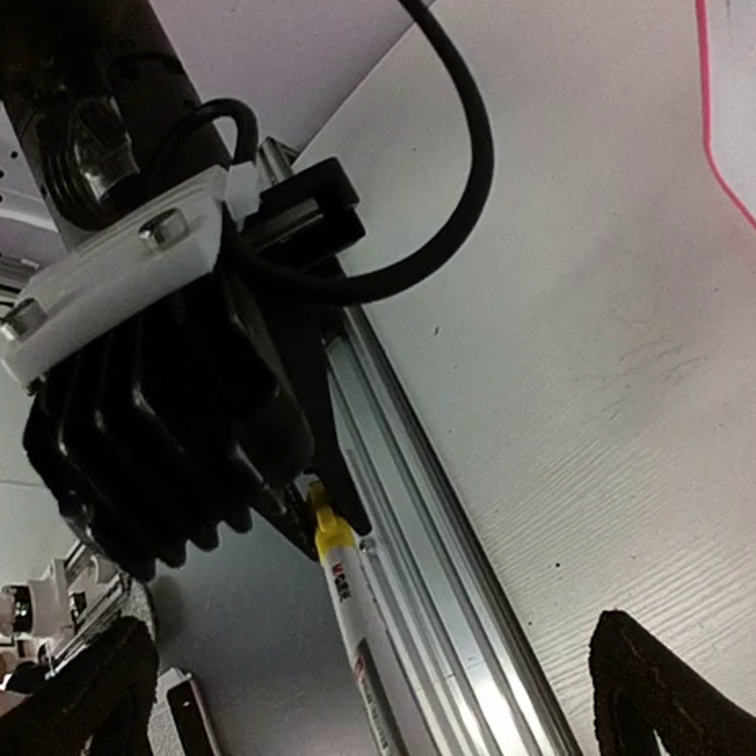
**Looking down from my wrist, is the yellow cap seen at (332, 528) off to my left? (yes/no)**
yes

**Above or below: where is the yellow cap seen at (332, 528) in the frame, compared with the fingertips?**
above

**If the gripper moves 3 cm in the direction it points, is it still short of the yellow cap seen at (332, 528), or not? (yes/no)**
yes

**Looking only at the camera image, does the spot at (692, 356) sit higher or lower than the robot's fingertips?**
higher

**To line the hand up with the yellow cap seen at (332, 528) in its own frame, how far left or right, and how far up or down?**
1.4 cm left and 2.3 cm down

